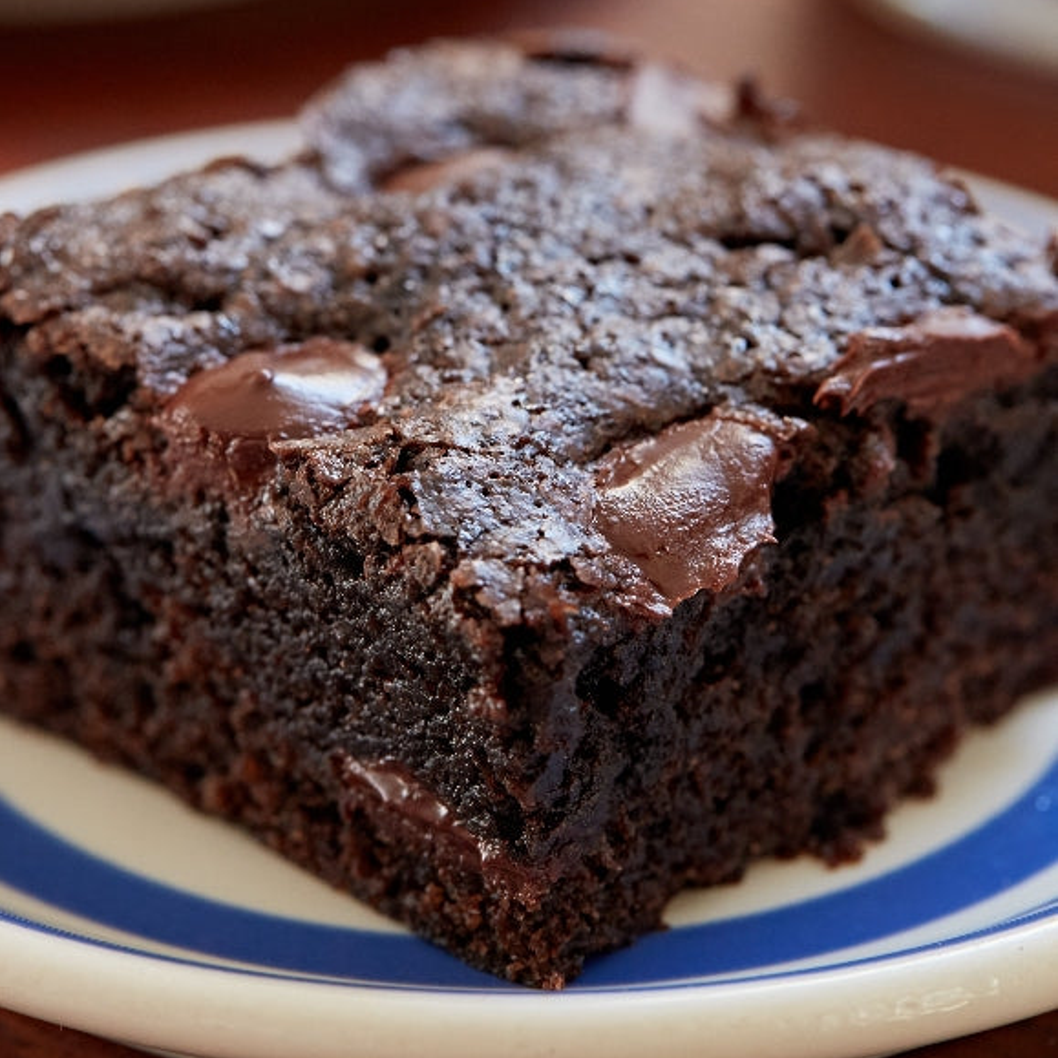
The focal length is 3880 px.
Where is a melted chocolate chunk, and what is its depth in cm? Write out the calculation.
Location: (927, 364)
Edges: (821, 384), (1029, 346)
Size in the image = √((1029 − 821)² + (384 − 346)²) = 211 px
Real size ≈ 1.4 cm
Depth = focal length × real size ÷ size in the image = 3880 × 1.4 ÷ 211 = 25.7 cm
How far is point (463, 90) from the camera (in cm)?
28.9
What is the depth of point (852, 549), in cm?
25.8
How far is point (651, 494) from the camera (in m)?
0.243
